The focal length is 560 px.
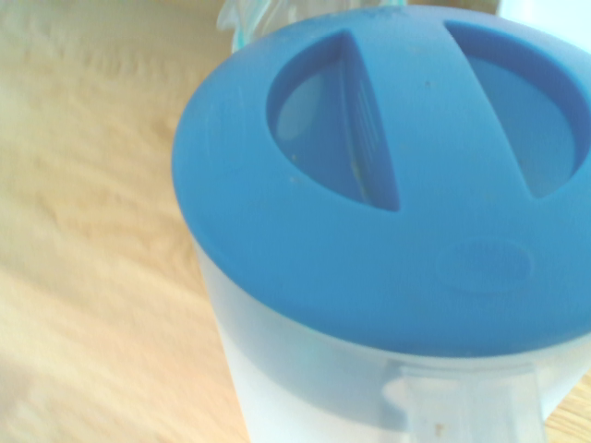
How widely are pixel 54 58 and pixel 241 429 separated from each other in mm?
387

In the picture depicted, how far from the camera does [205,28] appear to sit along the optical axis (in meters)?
0.550

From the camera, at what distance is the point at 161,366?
429 millimetres

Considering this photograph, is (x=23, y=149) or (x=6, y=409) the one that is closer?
(x=6, y=409)

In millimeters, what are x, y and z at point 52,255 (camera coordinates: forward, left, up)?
(466, 201, -26)

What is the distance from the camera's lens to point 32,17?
567 mm

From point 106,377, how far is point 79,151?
0.203m

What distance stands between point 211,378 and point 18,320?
16.1 centimetres

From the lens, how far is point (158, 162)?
1.631 feet

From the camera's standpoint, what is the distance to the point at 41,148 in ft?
1.662

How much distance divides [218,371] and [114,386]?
0.079 metres

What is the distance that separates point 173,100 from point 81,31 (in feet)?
0.408

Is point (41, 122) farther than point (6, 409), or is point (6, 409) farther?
point (41, 122)

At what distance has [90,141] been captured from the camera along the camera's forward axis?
50.8 centimetres

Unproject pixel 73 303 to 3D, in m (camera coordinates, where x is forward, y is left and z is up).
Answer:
(0.449, 0.177, -0.064)

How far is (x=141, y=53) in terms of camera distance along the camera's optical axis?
1.779 ft

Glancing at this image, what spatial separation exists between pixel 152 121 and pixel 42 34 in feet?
0.516

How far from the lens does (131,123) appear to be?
0.514 metres

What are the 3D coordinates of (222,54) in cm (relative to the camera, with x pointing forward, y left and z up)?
(53.8, 7.0, 16.2)

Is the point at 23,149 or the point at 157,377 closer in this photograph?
the point at 157,377

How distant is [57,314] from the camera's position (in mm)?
446
